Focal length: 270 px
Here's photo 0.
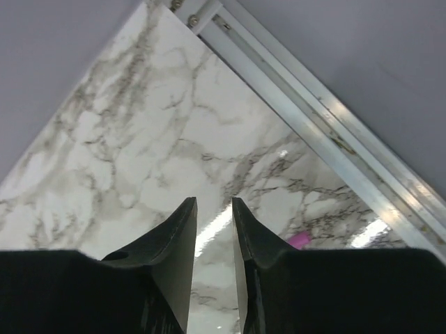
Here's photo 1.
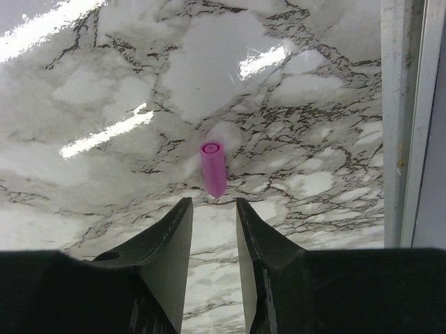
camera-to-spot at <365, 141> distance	6.1 in
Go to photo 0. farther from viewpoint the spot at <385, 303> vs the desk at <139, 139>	The desk at <139, 139>
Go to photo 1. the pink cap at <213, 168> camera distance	5.8 in
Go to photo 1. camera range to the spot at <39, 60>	4.3 in
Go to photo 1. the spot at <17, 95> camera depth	4.7 in
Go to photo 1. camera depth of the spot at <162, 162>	5.9 in
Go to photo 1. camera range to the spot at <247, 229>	3.8 in
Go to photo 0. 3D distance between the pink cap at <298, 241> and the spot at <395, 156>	5.1 in
